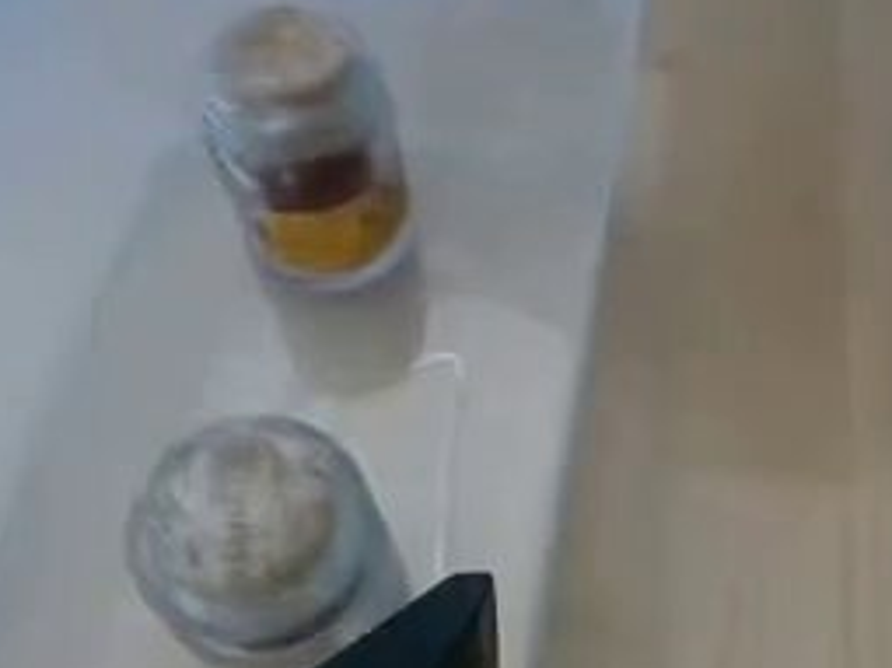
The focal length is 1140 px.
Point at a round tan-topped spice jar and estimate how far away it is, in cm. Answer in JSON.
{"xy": [302, 141], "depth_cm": 23.4}
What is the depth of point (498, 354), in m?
0.266
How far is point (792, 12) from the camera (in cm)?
32.6
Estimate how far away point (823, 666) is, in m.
0.231
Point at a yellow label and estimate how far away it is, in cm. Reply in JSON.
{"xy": [327, 243], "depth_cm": 25.7}
